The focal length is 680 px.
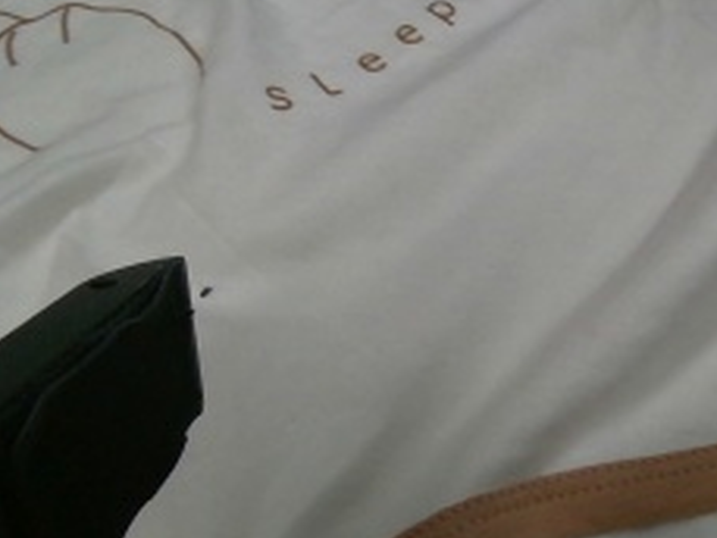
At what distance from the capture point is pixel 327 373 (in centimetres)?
14.2

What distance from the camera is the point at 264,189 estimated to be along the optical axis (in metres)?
0.168

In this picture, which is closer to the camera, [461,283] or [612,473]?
[612,473]

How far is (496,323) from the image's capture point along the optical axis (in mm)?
142

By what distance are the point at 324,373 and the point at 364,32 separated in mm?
102

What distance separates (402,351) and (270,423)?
1.15 inches

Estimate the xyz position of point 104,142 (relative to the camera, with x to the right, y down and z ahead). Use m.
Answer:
(-0.062, -0.032, 0.182)

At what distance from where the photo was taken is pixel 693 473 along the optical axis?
12.0cm

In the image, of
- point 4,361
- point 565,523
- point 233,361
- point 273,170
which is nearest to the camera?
point 4,361

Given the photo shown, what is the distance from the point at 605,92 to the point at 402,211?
0.214ft

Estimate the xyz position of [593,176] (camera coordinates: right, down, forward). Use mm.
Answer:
(57, -22, 158)

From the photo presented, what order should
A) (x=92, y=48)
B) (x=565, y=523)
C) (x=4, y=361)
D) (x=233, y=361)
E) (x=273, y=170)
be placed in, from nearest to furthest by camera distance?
(x=4, y=361) → (x=565, y=523) → (x=233, y=361) → (x=273, y=170) → (x=92, y=48)

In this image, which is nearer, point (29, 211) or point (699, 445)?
point (699, 445)

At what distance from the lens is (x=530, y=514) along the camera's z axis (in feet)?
0.395

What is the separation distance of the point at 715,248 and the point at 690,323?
0.021 metres

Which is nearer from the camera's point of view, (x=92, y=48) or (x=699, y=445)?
(x=699, y=445)

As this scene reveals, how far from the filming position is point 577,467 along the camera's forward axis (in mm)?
124

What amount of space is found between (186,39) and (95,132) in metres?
0.038

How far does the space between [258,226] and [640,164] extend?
93 millimetres

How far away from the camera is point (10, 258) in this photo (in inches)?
6.57

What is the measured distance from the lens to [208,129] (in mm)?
180

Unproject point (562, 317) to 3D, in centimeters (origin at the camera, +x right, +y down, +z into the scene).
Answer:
(4.4, 1.0, 14.1)

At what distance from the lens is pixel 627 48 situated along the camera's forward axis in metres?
0.180
